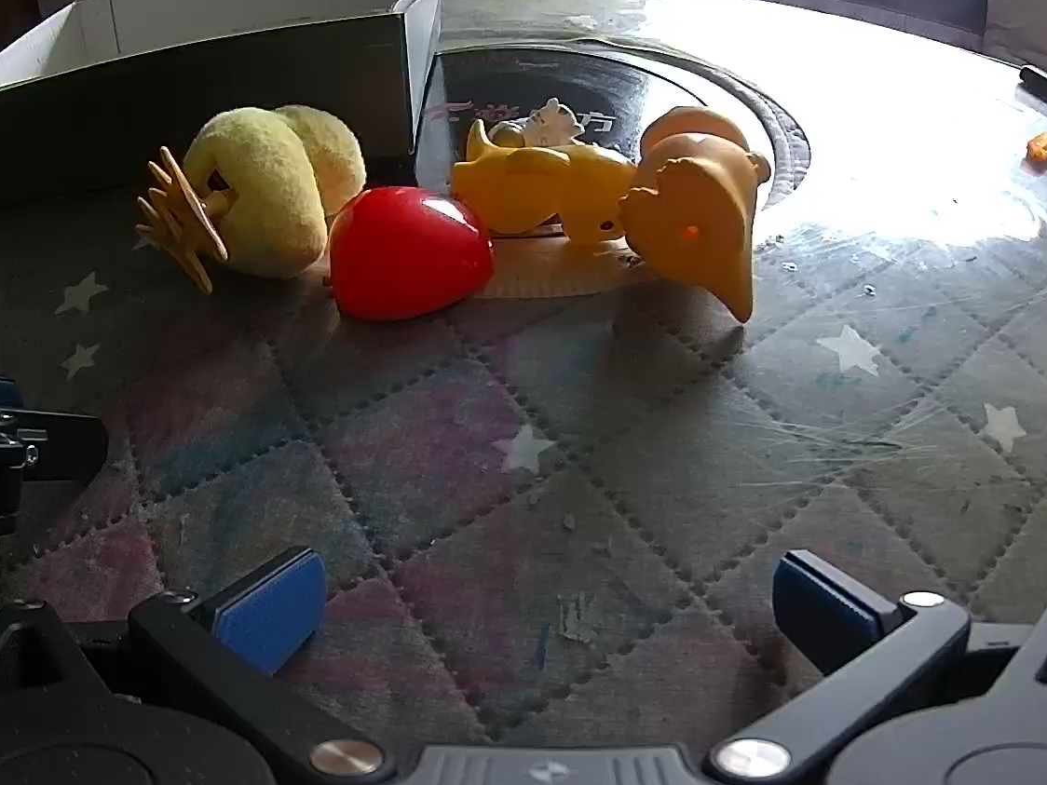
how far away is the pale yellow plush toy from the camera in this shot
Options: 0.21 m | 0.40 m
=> 0.21 m
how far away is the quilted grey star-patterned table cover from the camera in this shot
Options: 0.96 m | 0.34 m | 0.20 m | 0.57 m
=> 0.20 m
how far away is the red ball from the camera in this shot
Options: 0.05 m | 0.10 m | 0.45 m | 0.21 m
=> 0.21 m
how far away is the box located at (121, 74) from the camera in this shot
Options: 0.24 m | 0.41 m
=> 0.24 m
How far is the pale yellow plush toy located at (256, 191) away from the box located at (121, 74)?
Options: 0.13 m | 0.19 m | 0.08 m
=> 0.13 m
